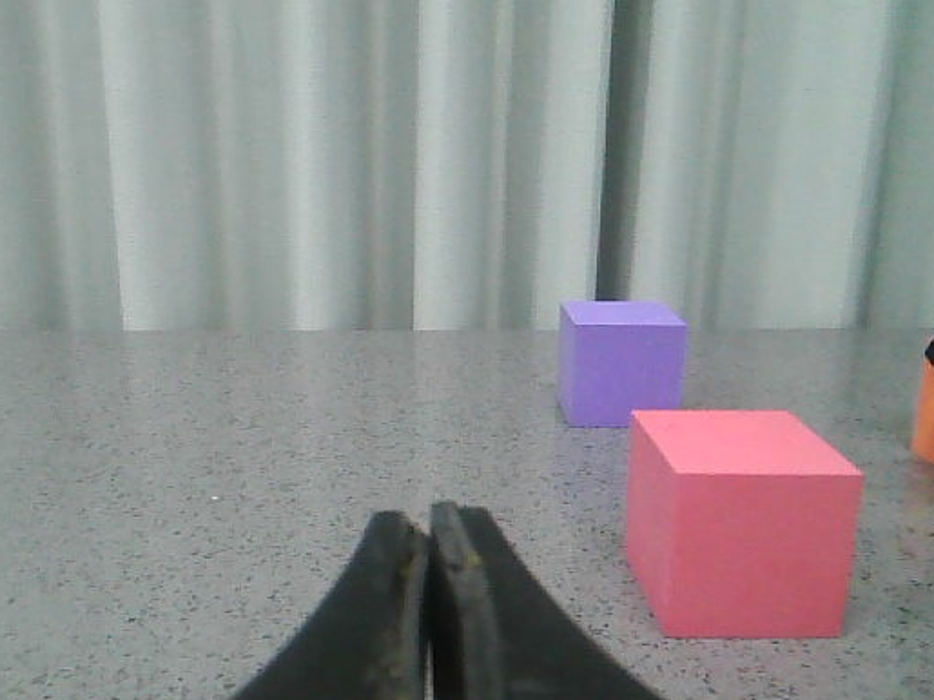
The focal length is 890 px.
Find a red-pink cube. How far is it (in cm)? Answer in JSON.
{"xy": [740, 501], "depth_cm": 28.7}
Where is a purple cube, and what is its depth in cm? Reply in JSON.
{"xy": [619, 347], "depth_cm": 48.1}
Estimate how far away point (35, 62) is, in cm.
68.5
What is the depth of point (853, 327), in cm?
72.6
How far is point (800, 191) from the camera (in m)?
0.712
